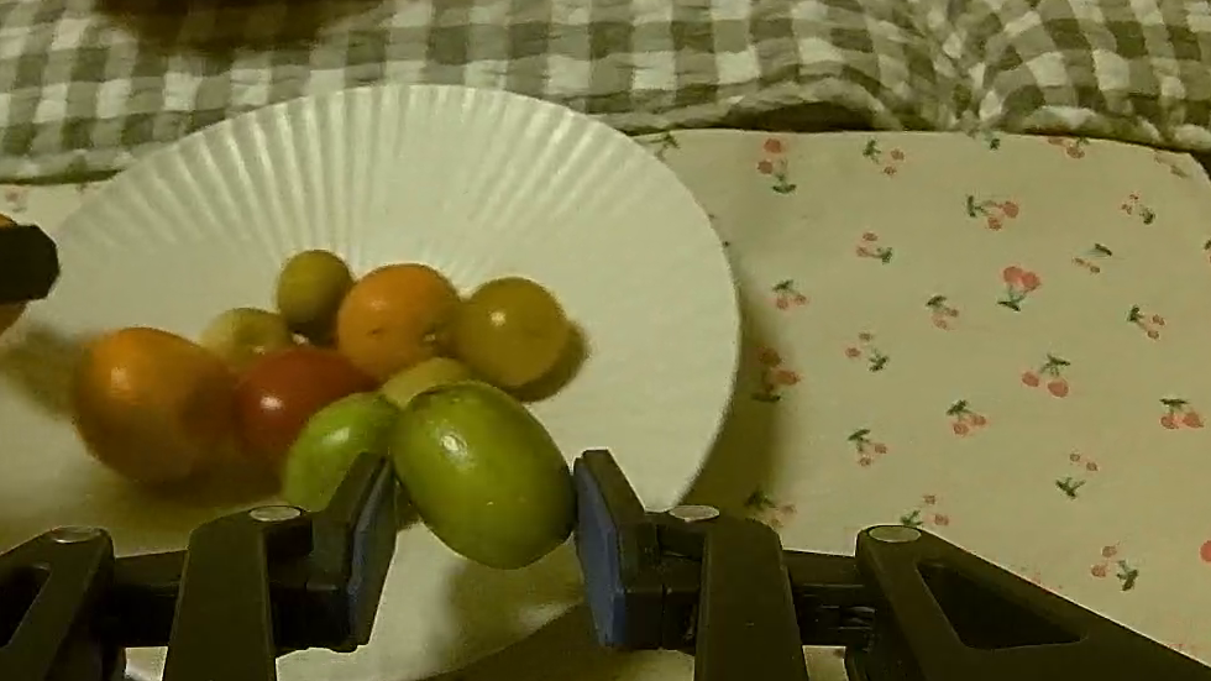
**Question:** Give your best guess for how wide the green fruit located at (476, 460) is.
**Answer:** Around 2.3 cm.

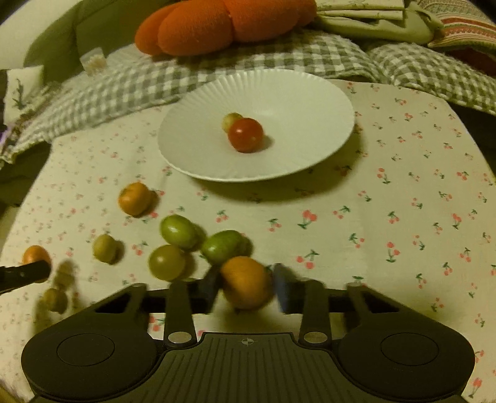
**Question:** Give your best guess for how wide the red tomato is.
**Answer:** Around 3.5 cm.

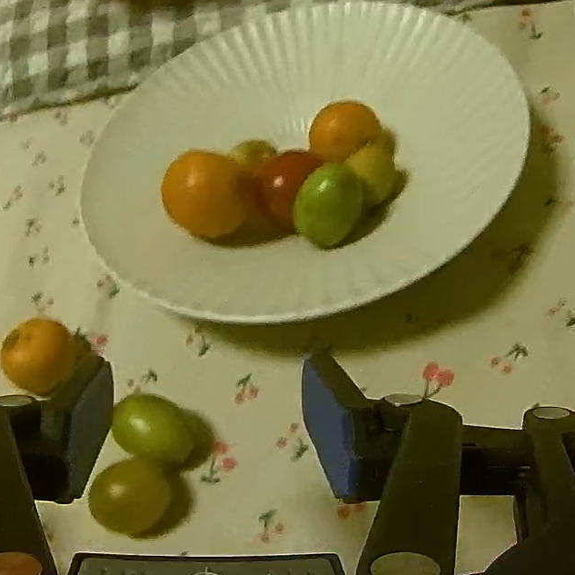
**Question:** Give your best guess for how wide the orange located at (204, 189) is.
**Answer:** Around 4.1 cm.

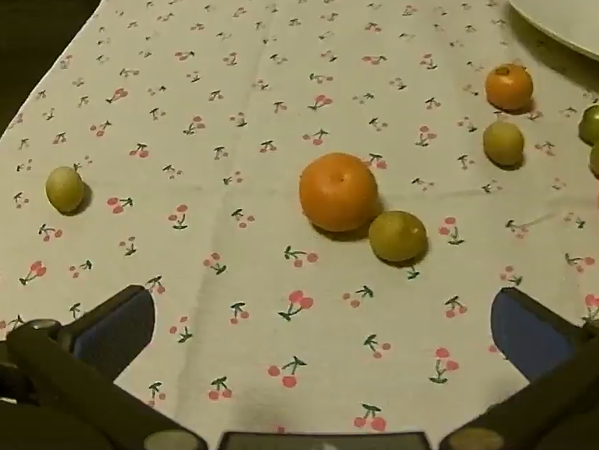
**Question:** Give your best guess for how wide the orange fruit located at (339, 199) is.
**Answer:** Around 4.1 cm.

